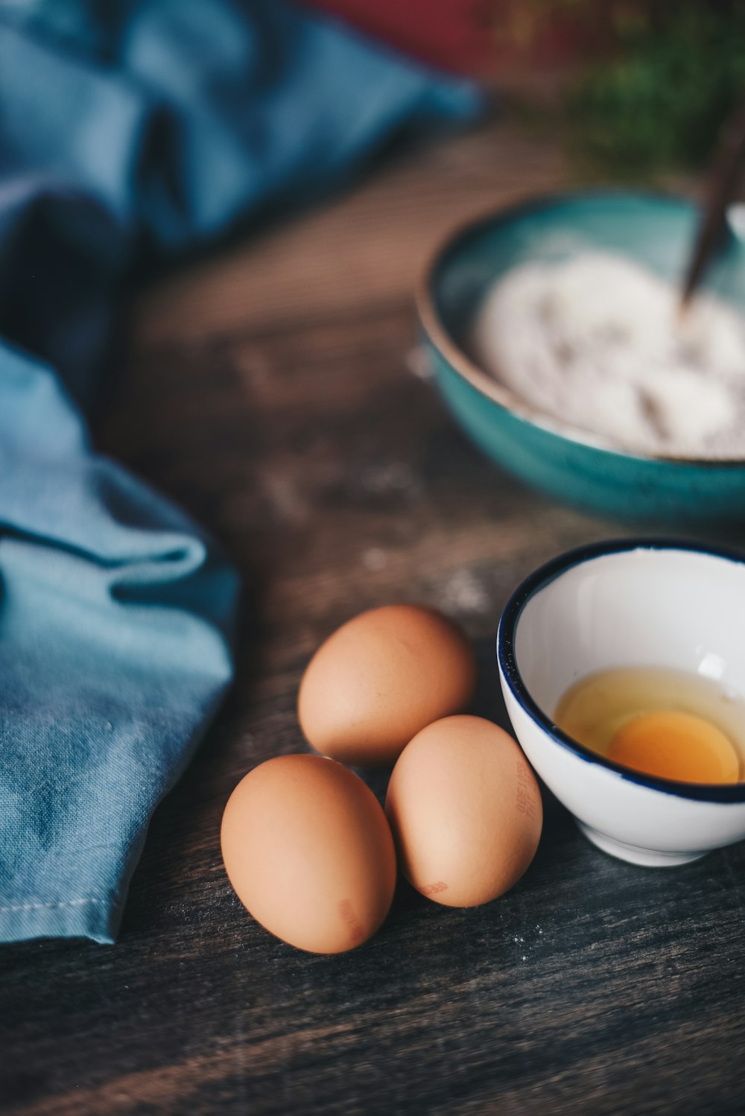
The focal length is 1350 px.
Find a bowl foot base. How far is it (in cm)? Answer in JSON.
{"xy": [636, 851], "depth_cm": 37.9}
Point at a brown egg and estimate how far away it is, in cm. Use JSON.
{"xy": [310, 851], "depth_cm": 34.6}
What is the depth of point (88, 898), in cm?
36.5
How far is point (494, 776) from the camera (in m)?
0.365
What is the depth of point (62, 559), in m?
0.438
